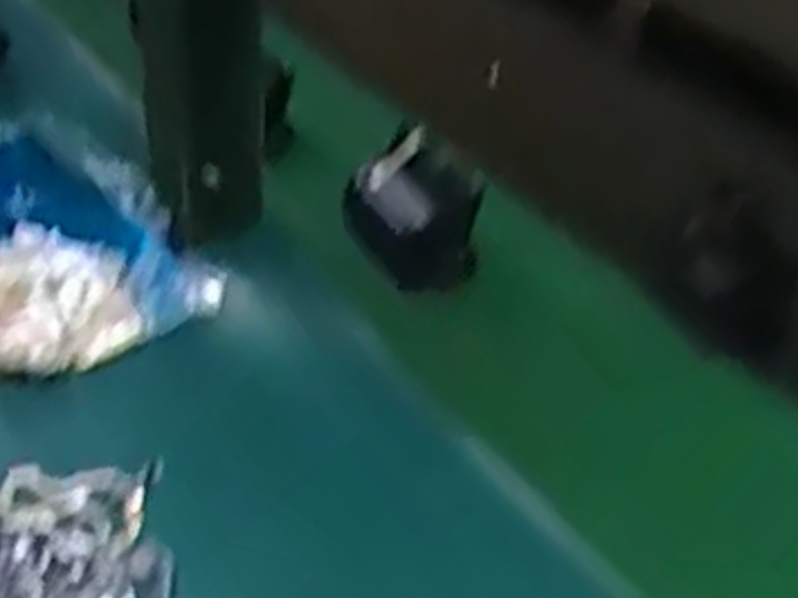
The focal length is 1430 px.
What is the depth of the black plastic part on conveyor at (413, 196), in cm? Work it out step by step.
Edges: (362, 164), (474, 274)
True size ≈ 7.2 cm
Size in the image = √((474 - 362)² + (274 - 164)²) = 157 px
Depth = focal length · true size / size in the image = 1430 · 7.2 / 157 = 65.6 cm
